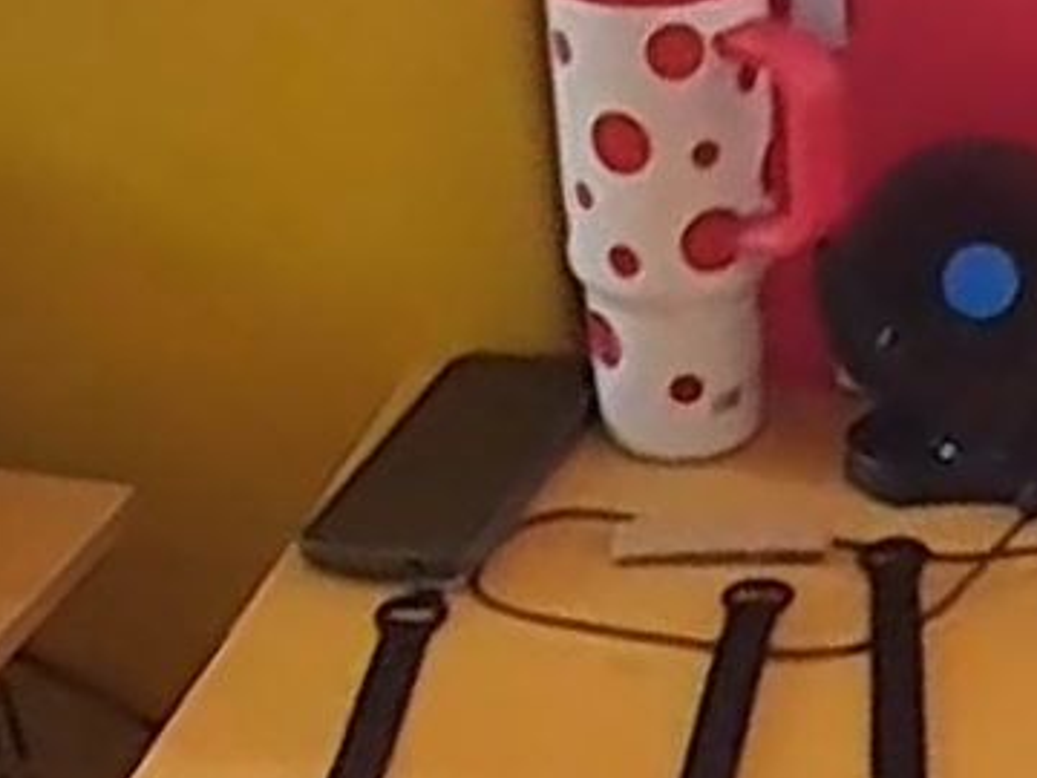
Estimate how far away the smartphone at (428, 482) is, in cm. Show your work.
Opposite edges: (558, 355), (360, 579)
Real size across the view ≈ 12.4 cm
Apparent size = √((558 - 360)² + (579 - 355)²) = 299 px
Focal length ≈ 2080 px
Depth = focal length · real size / apparent size = 2080 · 12.4 / 299 = 86.3 cm
